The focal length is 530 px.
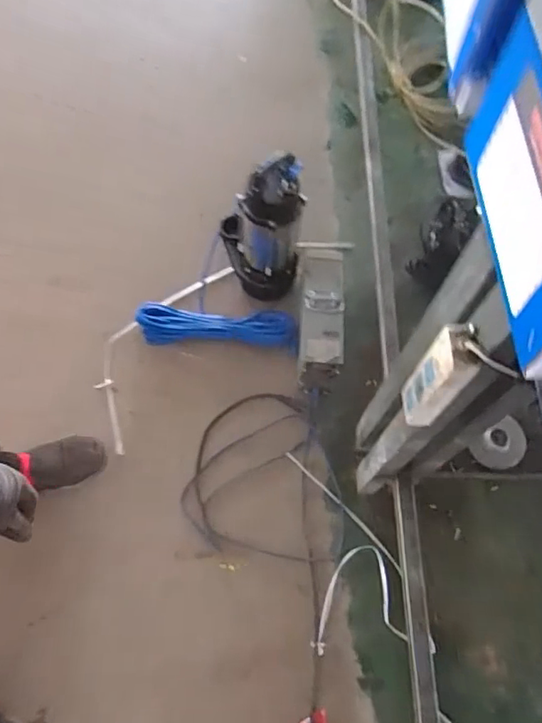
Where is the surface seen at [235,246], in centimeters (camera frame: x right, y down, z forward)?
(-8.5, -27.7, 128.8)

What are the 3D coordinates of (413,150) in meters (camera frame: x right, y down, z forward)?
(0.432, -0.638, 1.619)

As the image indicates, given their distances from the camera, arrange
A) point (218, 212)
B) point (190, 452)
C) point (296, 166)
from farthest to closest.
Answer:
point (218, 212)
point (190, 452)
point (296, 166)

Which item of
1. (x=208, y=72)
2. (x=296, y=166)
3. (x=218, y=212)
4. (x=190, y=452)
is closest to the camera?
(x=296, y=166)

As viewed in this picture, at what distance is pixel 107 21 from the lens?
184.1 cm

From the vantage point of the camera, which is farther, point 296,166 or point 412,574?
point 296,166

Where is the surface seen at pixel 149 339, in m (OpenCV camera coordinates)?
(-0.288, -0.053, 1.268)

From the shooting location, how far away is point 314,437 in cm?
119.1

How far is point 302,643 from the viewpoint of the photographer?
3.376 feet

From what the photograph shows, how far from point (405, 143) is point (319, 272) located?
0.677 metres

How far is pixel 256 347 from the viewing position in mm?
1251

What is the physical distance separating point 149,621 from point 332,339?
0.683 metres

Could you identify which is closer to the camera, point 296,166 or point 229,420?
point 296,166

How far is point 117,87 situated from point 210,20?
0.401 meters

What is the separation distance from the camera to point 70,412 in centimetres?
118.3

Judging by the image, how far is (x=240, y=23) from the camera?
180.4 centimetres

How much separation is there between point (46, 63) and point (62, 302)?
3.352 ft

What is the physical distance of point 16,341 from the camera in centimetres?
127.4

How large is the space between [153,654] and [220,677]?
0.456ft

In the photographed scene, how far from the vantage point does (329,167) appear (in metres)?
1.492

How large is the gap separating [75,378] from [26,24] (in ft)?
4.600

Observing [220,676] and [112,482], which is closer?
[220,676]

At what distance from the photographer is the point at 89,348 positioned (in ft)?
4.149
